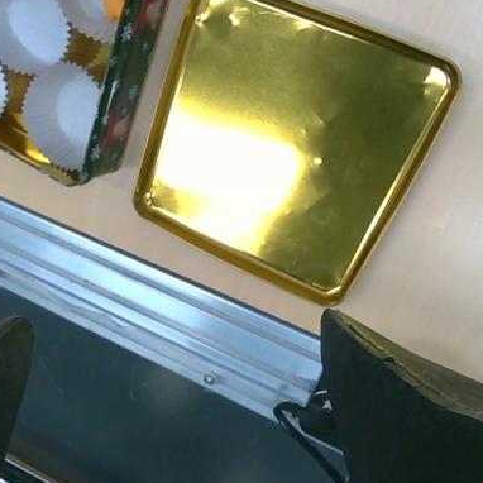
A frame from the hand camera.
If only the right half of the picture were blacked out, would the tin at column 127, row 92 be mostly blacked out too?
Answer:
No.
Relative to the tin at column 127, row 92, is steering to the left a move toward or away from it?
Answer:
Toward.
